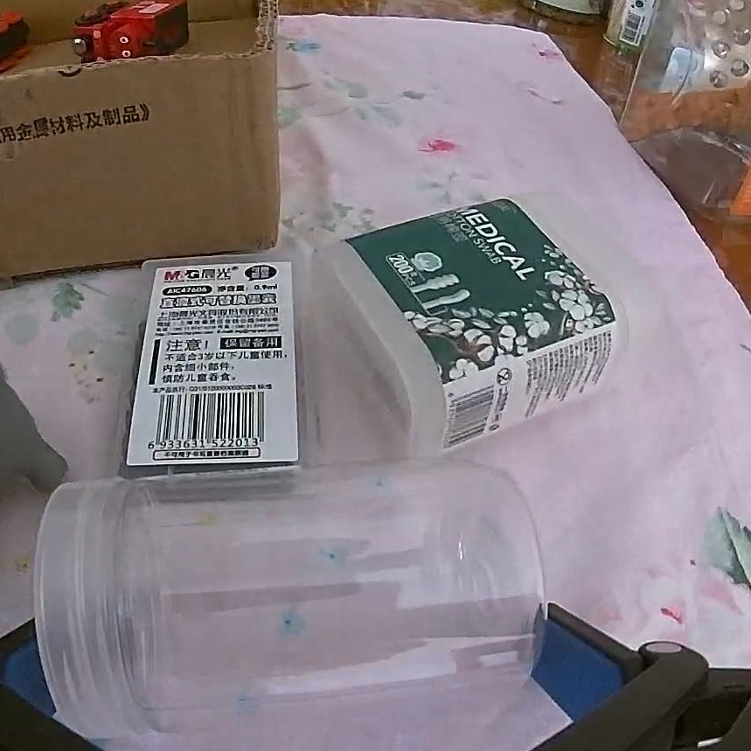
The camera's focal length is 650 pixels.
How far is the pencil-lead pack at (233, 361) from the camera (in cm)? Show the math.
Physical size ≈ 4.7 cm
Endpoints: (137, 364), (301, 360)
Size in pixels = √((301 − 137)² + (364 − 360)²) = 164 px
Distance from the camera = focal length × physical size ÷ size in pixels = 650 × 4.7 ÷ 164 = 18.6 cm
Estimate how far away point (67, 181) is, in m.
0.177
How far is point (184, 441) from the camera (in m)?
0.166
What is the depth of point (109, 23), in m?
0.270
